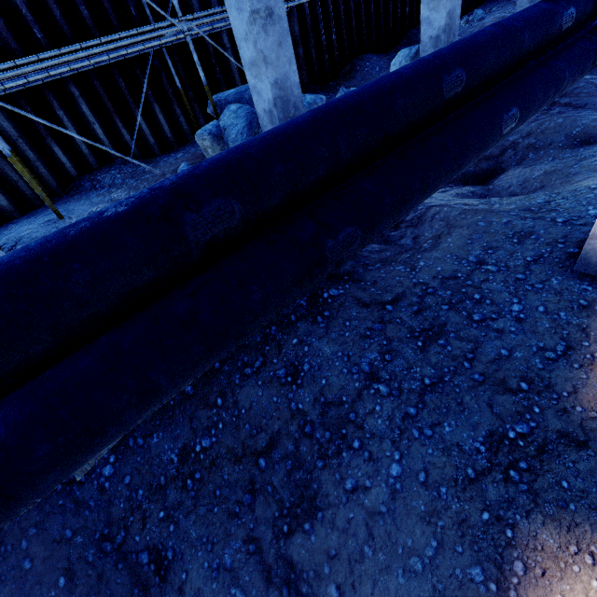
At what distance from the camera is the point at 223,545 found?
2.63m

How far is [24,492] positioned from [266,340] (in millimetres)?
2005

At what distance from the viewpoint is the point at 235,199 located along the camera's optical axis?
2.28 metres

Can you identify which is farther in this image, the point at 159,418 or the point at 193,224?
the point at 159,418

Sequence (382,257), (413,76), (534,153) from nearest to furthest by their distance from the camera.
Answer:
(413,76)
(382,257)
(534,153)

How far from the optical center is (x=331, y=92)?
1001 centimetres

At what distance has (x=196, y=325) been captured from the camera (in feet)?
7.11

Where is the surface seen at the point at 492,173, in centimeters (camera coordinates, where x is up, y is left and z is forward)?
(302, -468, 718)

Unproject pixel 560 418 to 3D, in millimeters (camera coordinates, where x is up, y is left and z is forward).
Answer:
(-904, -1972, 2250)

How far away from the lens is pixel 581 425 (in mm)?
2188

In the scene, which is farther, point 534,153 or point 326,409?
point 534,153

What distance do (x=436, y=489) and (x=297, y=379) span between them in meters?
1.39

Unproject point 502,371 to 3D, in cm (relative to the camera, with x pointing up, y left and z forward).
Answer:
(-63, -174, 255)

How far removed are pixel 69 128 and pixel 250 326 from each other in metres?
7.54

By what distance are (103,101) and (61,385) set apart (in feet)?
25.4

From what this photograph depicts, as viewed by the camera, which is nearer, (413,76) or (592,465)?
(592,465)

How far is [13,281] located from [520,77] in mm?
6175

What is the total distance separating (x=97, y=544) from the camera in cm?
277

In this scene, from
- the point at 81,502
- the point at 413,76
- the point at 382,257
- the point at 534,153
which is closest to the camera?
the point at 81,502

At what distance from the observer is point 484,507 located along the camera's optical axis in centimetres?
208

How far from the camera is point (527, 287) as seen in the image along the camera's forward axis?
303cm

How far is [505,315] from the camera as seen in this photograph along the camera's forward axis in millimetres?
2885

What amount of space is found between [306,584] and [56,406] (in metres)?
2.30
